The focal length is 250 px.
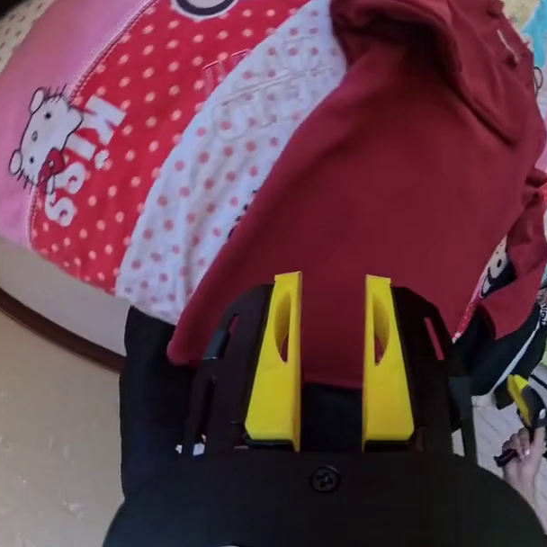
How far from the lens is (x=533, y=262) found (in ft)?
1.190

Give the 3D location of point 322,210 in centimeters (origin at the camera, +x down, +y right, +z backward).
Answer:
(-6.2, 4.6, -24.1)

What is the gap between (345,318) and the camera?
0.297 m

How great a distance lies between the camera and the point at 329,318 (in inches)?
11.45

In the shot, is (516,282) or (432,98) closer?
(432,98)

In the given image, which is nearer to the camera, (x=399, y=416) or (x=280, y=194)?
(x=399, y=416)

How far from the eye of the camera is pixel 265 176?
219mm

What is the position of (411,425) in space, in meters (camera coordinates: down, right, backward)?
(0.042, 0.036, -0.055)

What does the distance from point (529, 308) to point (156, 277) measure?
0.703 meters

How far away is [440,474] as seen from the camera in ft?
0.123

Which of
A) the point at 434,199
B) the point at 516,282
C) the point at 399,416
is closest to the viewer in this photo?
the point at 399,416

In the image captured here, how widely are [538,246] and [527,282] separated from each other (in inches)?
3.51

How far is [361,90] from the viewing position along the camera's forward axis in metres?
0.189

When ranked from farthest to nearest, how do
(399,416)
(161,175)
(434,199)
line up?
(434,199), (161,175), (399,416)

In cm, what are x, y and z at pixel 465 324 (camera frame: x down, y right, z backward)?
(11.2, 41.4, -43.9)

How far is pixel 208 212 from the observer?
21.8 centimetres

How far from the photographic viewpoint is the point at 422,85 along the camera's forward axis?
0.671ft

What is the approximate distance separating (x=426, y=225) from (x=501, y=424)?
2.726m

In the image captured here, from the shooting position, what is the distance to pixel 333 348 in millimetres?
308

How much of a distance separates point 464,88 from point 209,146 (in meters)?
0.309

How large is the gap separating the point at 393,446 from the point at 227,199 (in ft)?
0.696

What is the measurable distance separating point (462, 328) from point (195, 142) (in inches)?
22.91

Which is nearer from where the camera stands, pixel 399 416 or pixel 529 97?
pixel 399 416
